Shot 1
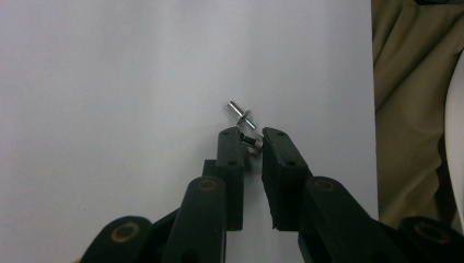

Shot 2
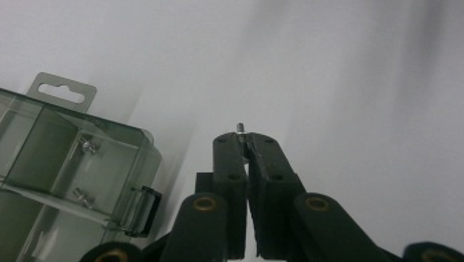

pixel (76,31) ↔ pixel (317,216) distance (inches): 9.3
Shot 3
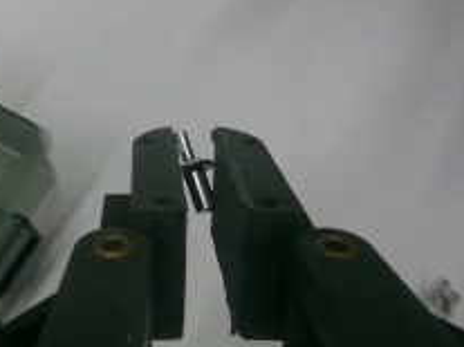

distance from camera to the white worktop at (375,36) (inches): 9.4
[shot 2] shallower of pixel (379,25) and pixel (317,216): pixel (317,216)
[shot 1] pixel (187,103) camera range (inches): 4.5
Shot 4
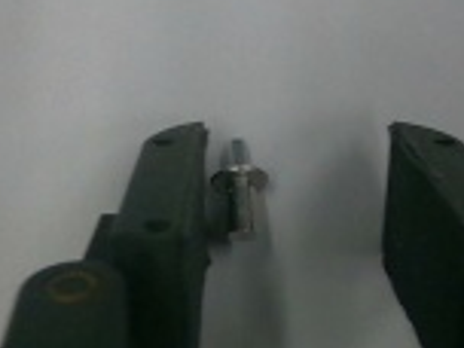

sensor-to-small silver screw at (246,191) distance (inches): 4.3
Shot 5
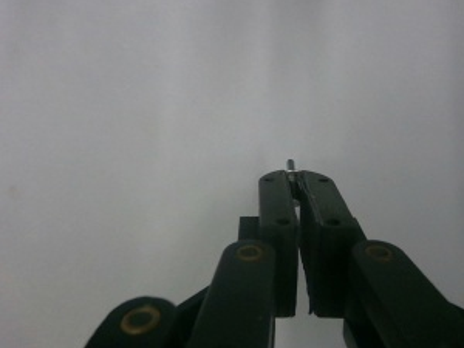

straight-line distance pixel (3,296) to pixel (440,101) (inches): 7.4
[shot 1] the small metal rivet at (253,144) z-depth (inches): 4.0
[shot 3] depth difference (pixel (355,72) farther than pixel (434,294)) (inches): 1.4
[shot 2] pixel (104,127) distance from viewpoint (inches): 6.4
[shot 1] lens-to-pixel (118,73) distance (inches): 4.5
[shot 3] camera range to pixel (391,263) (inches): 7.7
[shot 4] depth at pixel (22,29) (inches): 4.5
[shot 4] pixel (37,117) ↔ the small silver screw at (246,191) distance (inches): 1.5
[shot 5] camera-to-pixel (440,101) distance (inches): 5.1
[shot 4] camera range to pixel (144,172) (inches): 3.1
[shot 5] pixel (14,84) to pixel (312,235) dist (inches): 5.5
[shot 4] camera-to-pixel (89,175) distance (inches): 4.4
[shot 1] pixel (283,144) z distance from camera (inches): 3.2
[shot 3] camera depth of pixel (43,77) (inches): 8.2
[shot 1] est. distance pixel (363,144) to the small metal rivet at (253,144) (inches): 2.3
